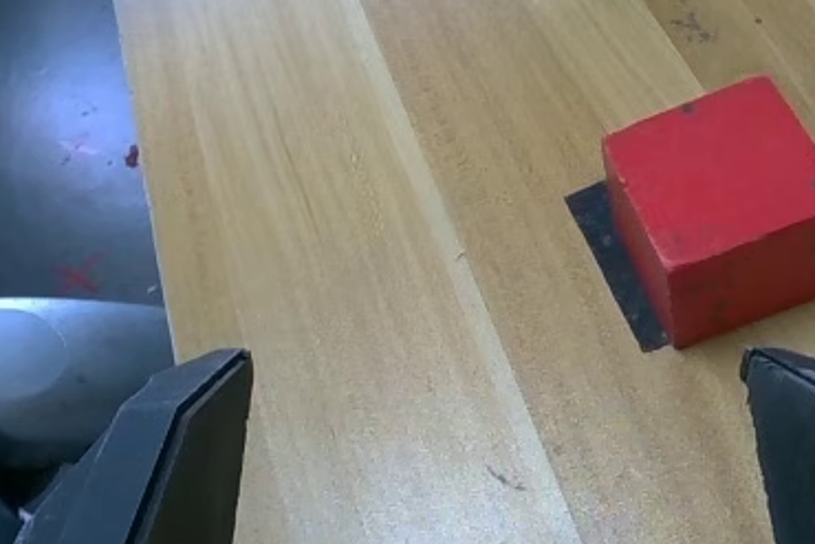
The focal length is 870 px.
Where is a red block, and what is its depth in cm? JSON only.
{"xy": [730, 199], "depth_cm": 19.0}
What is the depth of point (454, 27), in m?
0.30
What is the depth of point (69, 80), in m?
1.72
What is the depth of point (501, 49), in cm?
28.6
